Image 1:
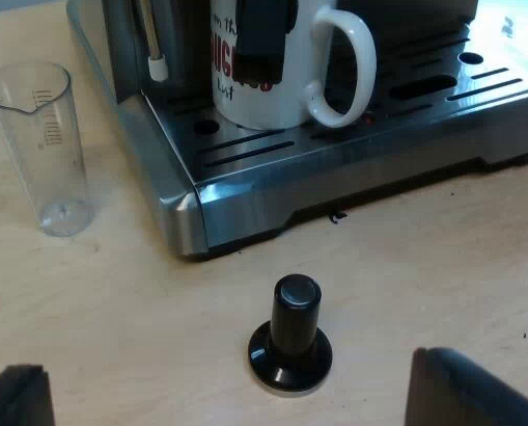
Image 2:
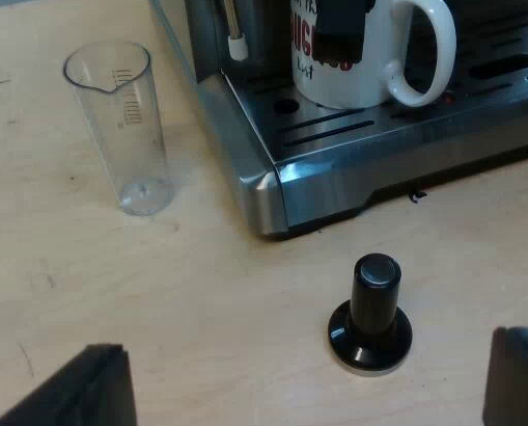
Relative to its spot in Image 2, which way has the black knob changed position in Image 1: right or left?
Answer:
left
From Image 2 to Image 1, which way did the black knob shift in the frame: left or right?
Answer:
left
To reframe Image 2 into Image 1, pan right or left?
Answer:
right
